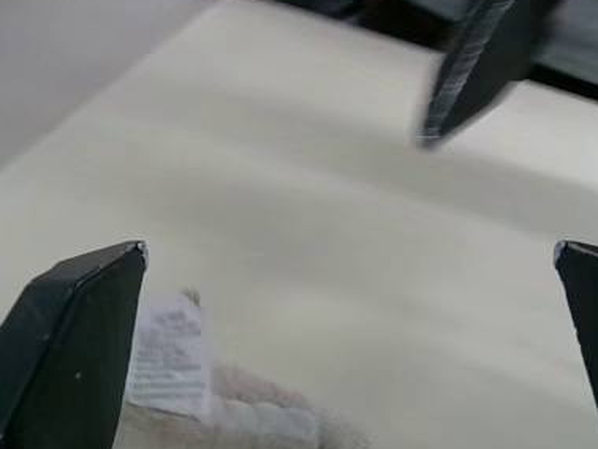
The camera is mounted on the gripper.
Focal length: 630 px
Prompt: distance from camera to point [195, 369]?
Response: 233 millimeters

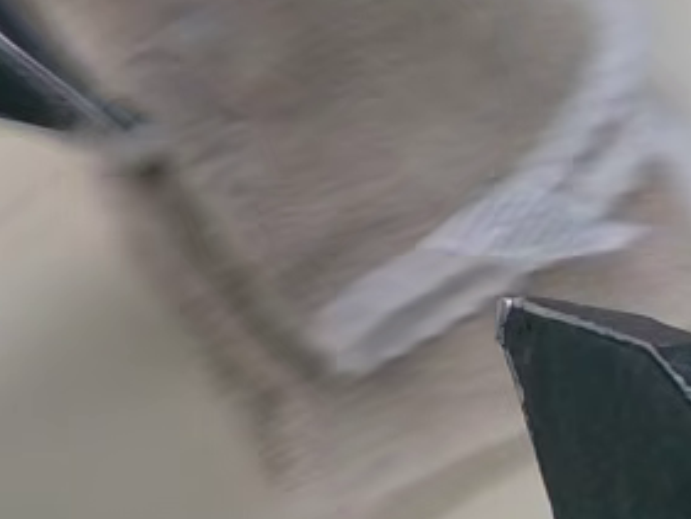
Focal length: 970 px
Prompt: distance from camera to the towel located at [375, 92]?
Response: 256 millimeters

